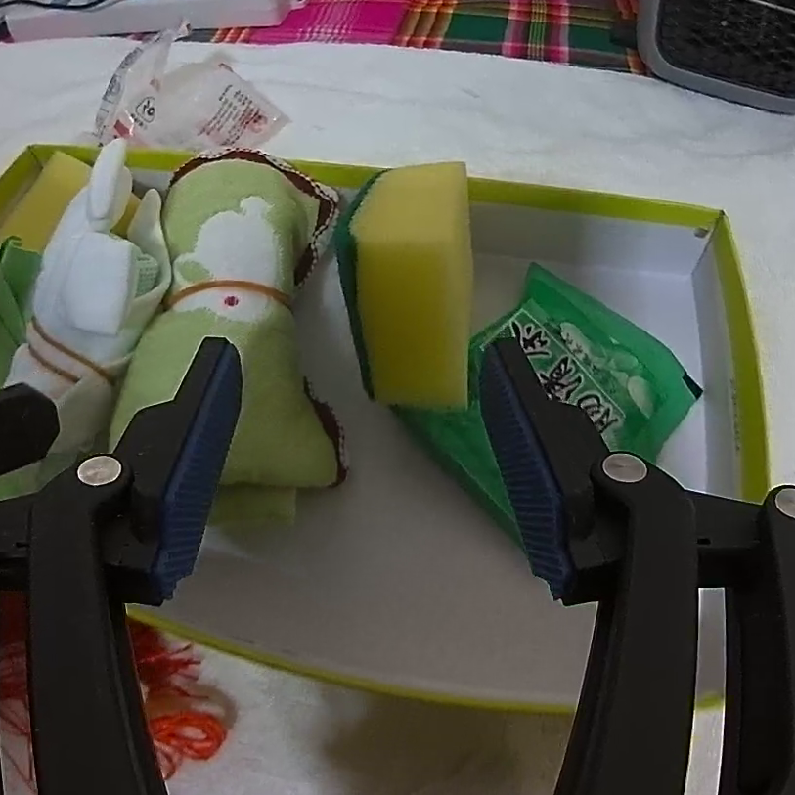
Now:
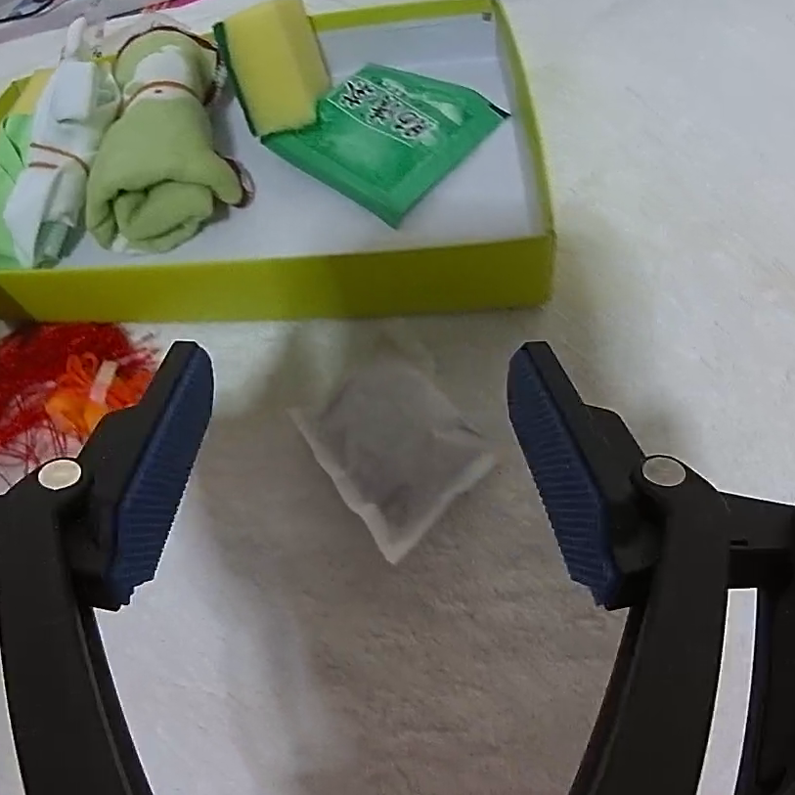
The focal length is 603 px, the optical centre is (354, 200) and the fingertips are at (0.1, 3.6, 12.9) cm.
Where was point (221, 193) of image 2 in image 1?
[310, 483]
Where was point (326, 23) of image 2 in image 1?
[487, 193]
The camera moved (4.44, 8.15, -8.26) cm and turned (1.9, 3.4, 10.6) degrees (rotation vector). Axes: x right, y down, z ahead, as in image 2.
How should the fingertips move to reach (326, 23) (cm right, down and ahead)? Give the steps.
Match in image 1: (487, 193)
Lens distortion: small
With the camera's turn undone = (487, 193) rotated by (-1.9, -3.4, -10.6) degrees = (448, 192)
Shift in y = 192 - 23 = 169 px
Pixels from centre = 192 - 200 = -8 px
Depth = (focal length * move down - pixels from centre * move ahead) / shift = (603 * 8.15 - (-8) * (-8.26)) / 169 = (4914.45 - 66.08) / 169 = 4848.37 / 169 = 28.7 cm
Right of the camera: about -1.4 cm
Down from the camera: about -8.7 cm
From the fingertips = (right, down, depth) - fingertips = (-1.4, -8.7, 28.7) - (0.1, 3.6, 12.9) = (-1.5, -12.3, 15.8) cm
Between the fingers? no
